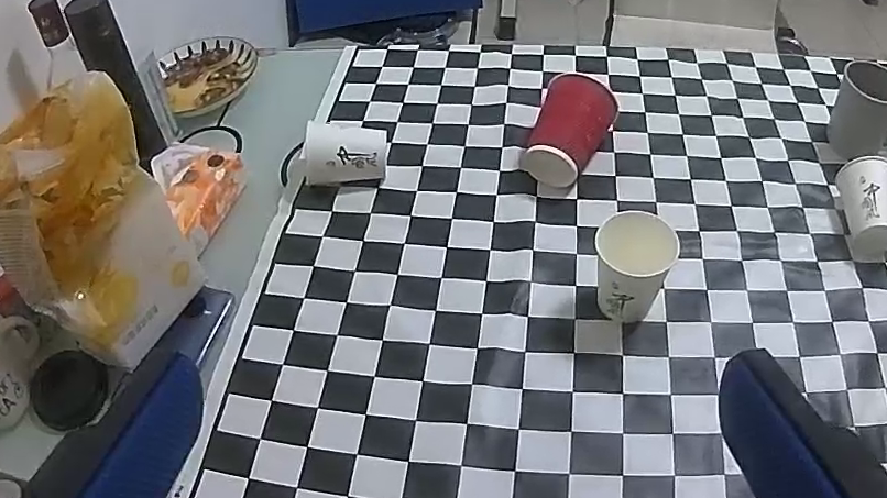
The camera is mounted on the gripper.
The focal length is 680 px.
To reach the white paper cup at pixel (x=633, y=265), which way would the plate at pixel (x=207, y=76) need to slide across the image, right or left?
right
From the plate at pixel (x=207, y=76), is the white paper cup at pixel (x=633, y=265) down or up in the frame?
down
If someone dragged the plate at pixel (x=207, y=76) to the white paper cup at pixel (x=633, y=265), would that drag bring the object closer to the camera or farther from it?
closer
To bring the grey mug at pixel (x=867, y=109) to the white paper cup at pixel (x=633, y=265), should the robot move it toward the left or the right side of the image?
left
Pretend the robot grabs the red cup at pixel (x=570, y=120) and brings it to the snack bag at pixel (x=75, y=208). Does the gripper carry it left or right in the frame?
left
